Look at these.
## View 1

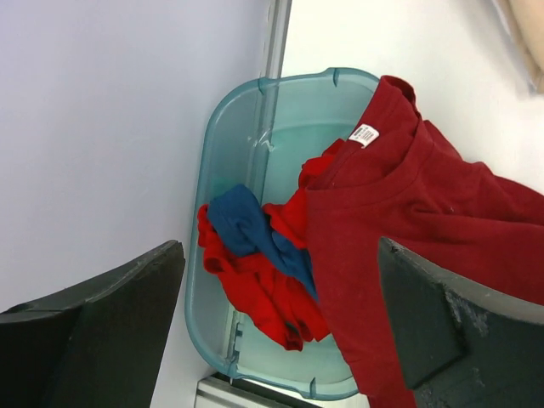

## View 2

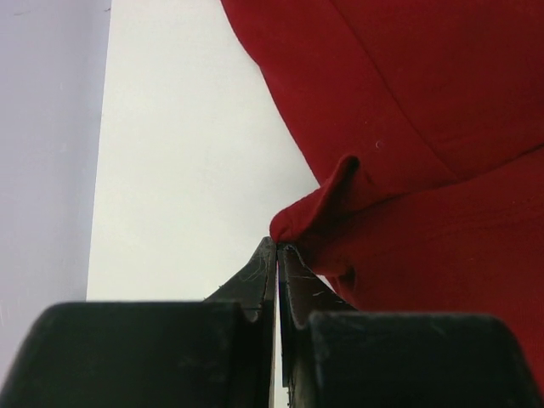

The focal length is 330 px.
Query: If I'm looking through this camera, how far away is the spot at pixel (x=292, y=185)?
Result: 20.1 centimetres
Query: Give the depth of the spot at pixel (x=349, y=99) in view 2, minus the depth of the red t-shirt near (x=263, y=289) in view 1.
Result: -23.5 centimetres
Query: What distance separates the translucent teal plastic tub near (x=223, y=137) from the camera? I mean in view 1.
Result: 45.4 centimetres
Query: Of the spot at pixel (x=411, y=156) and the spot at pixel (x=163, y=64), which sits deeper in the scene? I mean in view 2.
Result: the spot at pixel (x=163, y=64)
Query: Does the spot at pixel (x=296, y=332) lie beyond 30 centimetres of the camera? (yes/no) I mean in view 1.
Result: yes
